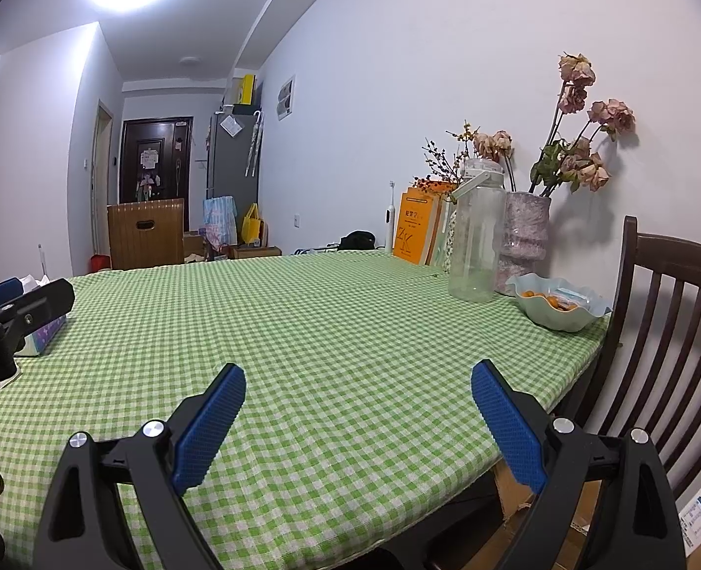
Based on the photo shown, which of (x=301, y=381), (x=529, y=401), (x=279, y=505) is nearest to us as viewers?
(x=529, y=401)

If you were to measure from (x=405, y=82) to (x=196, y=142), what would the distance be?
413.1 cm

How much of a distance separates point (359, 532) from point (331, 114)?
1809mm

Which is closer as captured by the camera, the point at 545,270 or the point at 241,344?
the point at 241,344

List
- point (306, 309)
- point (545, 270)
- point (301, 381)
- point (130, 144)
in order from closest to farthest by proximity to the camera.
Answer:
1. point (301, 381)
2. point (306, 309)
3. point (545, 270)
4. point (130, 144)

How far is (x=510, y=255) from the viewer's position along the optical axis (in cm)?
61.1

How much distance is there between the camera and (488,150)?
61.4 cm

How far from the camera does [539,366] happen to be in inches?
13.78

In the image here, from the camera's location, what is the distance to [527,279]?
578 mm

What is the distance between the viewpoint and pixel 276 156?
8.013ft

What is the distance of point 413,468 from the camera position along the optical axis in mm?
207

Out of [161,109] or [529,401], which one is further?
[161,109]

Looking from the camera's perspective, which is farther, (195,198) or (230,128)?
(195,198)

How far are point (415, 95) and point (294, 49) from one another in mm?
1807

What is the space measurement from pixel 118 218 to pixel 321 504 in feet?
4.70

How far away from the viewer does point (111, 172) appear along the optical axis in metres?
3.10

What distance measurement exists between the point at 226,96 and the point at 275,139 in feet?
6.29

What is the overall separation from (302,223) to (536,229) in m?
1.66

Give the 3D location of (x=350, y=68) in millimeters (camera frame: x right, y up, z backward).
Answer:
(-8, 1154, -1327)

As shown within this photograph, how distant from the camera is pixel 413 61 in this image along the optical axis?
94.7 cm

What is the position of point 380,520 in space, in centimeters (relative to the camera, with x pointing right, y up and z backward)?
(1.9, -16.0, -16.0)

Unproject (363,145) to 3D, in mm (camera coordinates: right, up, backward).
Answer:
(56, 652, -1325)

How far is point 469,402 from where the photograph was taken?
288mm
